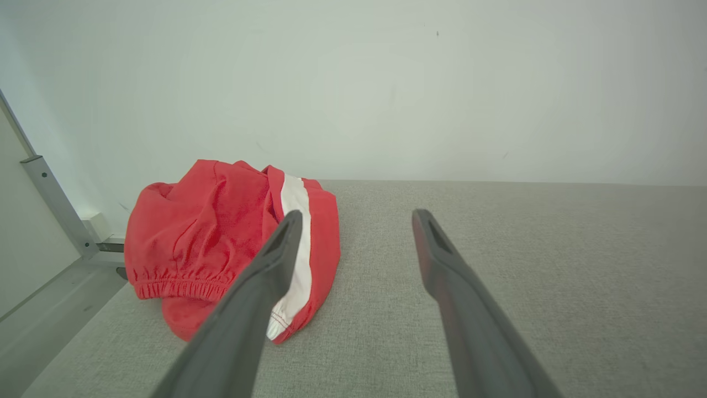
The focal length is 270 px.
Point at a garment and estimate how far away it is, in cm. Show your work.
Position in the image: (205, 219)
Endpoints: (125, 247), (340, 255)
Size in pixels = √((340 − 125)² + (255 − 247)²) = 215 px
True size ≈ 20.5 cm
Distance = focal length × true size / size in pixels = 270 × 20.5 / 215 = 25.7 cm
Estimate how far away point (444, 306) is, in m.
0.080
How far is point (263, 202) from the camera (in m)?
0.296
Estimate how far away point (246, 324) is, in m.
0.066
